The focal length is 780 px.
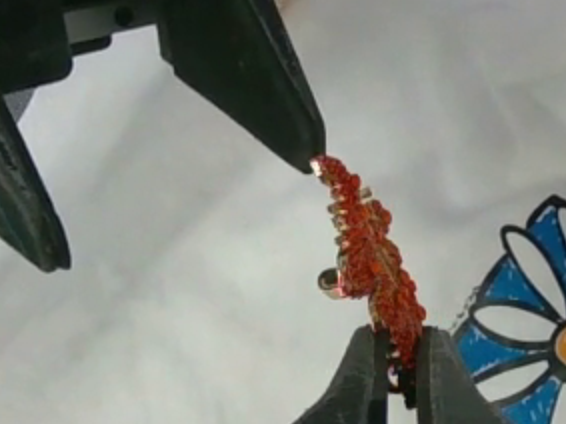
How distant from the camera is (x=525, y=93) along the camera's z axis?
0.839 feet

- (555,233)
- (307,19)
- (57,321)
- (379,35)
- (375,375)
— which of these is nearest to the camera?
(375,375)

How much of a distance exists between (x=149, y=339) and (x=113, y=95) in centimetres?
13.8

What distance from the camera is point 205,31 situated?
0.643ft

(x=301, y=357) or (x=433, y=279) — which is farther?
(x=301, y=357)

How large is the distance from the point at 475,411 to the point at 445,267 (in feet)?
0.524

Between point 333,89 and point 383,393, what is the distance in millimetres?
219

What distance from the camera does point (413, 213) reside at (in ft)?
0.891

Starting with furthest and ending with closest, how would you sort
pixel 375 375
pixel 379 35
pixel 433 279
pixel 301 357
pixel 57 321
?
pixel 57 321 → pixel 379 35 → pixel 301 357 → pixel 433 279 → pixel 375 375

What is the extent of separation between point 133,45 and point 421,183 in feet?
0.675

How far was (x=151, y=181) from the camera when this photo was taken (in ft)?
1.236

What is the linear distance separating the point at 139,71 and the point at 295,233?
0.490 feet

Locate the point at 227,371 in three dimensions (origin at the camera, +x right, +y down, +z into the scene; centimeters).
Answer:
(-2.1, 6.2, 30.8)

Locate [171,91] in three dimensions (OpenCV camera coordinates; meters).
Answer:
(-0.051, -0.057, 0.387)

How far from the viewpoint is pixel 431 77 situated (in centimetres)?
28.5

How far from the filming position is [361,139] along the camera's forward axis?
298 millimetres

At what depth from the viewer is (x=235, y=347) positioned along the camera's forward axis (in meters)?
0.309

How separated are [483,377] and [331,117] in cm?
12.4

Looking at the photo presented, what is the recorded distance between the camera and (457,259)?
253 millimetres

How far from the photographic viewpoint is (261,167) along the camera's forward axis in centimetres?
33.0

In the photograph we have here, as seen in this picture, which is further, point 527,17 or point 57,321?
point 57,321

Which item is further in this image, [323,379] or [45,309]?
[45,309]

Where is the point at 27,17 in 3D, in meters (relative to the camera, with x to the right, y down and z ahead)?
(-0.062, -0.048, 0.207)
